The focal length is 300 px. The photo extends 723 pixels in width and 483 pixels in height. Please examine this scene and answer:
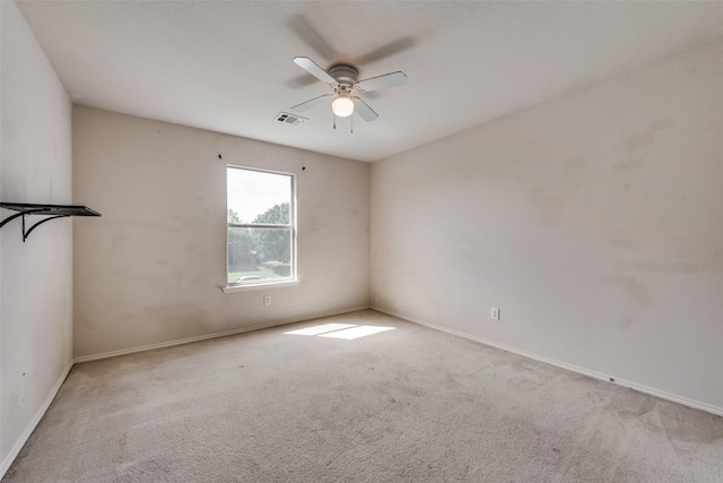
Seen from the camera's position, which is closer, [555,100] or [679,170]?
[679,170]

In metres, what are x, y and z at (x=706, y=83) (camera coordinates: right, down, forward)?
(2.30, -1.06, 2.03)

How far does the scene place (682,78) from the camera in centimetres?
212

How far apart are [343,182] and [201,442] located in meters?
3.64

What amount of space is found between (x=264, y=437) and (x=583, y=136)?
3.31m

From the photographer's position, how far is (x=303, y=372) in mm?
2654

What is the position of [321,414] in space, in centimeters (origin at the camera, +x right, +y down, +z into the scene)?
(-27, 115, 203)

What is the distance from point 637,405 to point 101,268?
4.63 meters

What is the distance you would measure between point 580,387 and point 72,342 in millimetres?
4407

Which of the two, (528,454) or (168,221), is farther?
(168,221)

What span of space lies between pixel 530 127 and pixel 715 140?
1.25 meters

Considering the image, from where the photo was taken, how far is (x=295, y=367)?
9.10 ft

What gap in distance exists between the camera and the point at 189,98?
2.74 m

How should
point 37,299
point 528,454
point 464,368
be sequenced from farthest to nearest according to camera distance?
point 464,368
point 37,299
point 528,454

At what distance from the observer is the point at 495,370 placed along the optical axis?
2691 millimetres

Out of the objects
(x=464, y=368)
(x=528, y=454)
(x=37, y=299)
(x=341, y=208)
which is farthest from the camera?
(x=341, y=208)

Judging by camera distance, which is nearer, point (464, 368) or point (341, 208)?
point (464, 368)

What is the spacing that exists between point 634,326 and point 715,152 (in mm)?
1305

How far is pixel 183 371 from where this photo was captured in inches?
106

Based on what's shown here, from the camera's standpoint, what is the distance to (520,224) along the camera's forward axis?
9.96ft

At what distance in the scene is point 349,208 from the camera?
475cm

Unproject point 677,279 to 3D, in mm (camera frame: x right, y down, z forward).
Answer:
(2238, 272, 2154)

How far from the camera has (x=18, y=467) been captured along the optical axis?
1550 millimetres
